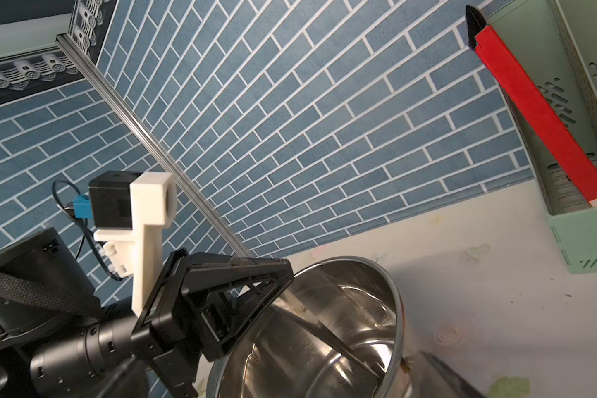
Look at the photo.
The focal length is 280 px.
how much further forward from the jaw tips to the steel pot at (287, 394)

approximately 0.209 meters

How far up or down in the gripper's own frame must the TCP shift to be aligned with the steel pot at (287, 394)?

0.354 meters down

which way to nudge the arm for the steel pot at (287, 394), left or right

right

